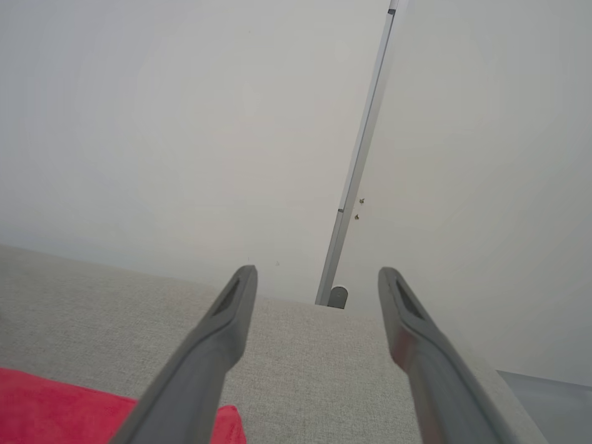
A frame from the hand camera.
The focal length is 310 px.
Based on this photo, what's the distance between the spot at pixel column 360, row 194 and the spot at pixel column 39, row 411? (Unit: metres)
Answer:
0.587m
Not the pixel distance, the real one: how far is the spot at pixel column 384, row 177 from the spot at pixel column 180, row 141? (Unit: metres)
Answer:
0.417m
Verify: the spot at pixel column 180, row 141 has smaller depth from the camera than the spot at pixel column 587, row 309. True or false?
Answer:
True
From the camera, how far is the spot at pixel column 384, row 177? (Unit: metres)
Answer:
0.655m
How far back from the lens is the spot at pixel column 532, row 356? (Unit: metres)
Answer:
0.810m
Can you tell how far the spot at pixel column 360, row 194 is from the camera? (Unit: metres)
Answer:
0.670m
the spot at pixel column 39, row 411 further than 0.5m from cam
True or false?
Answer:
False
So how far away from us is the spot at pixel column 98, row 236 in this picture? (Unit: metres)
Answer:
0.665m
